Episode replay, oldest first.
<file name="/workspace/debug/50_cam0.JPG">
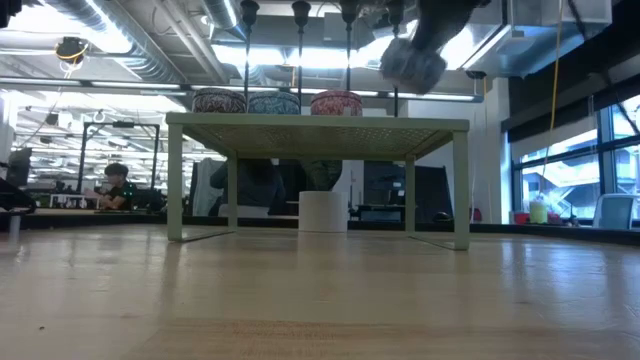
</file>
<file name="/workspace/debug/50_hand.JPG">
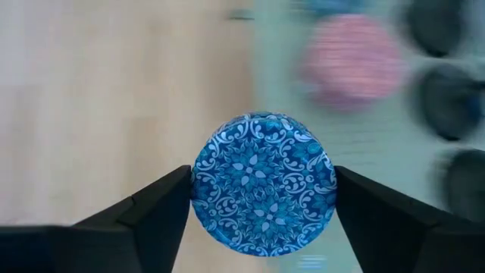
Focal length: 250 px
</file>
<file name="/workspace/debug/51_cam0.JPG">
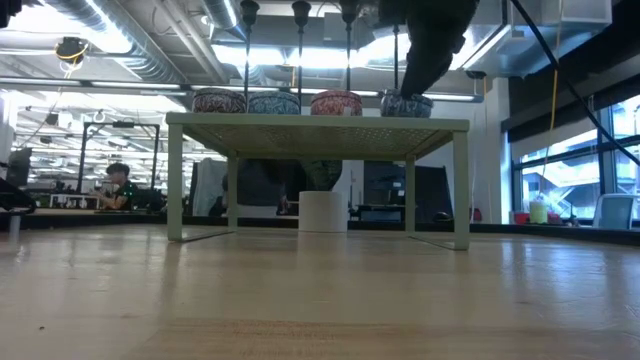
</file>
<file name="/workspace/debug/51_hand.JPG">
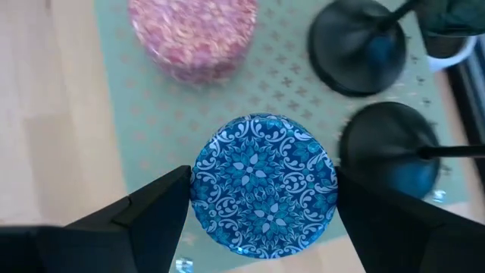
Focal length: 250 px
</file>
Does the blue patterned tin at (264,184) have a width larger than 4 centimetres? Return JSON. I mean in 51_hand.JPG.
{"answer": true}
